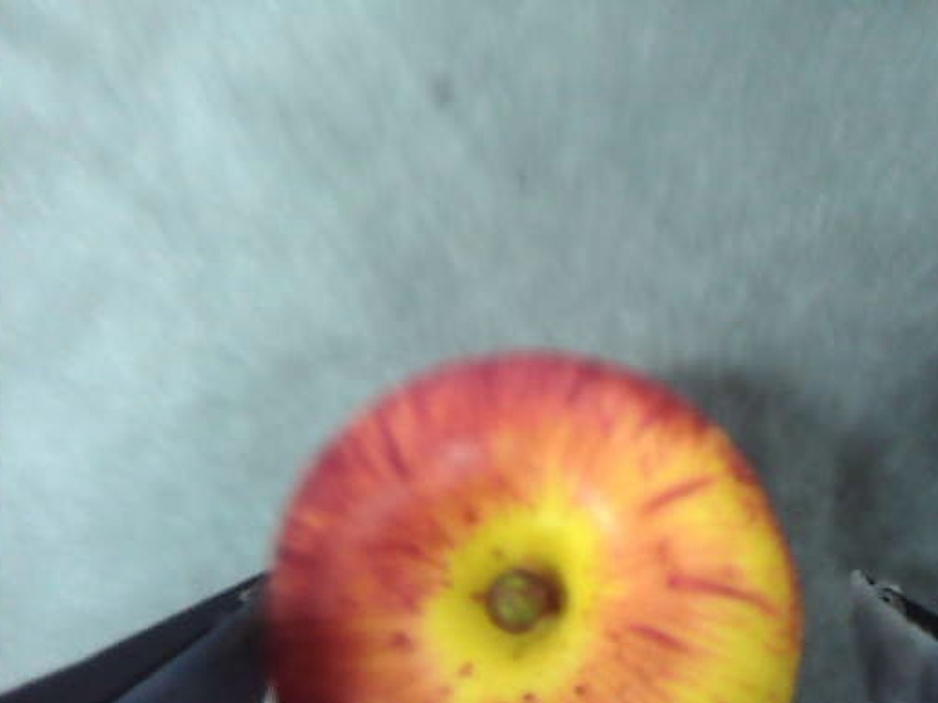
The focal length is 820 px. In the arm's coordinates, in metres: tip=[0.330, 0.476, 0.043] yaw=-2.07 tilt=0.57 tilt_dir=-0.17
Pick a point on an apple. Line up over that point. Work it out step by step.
Apple: at (533, 614)
Where the gripper would land: (585, 594)
Offset right in the picture ≈ 0.002 m
Offset up in the picture ≈ -0.001 m
Picture right, in the arm's axes = (cos(yaw), sin(yaw)) = (cos(-2.07), sin(-2.07)) = (-0.479, -0.878)
Picture up, in the arm's axes = (-sin(yaw), cos(yaw)) = (0.878, -0.479)
Move = offset right * picture right + offset up * picture up = 0.002 * (-0.479, -0.878) + (-0.001) * (0.878, -0.479) = (-0.002, -0.001) m
New position = tip + move = (0.330, 0.476) + (-0.002, -0.001) = (0.328, 0.475) m
Distance to move = sqrt((-0.002)^2 + (-0.001)^2) = 0.002 m
Lined up already (within 0.02 m)? 0.002 < 0.02, so yes
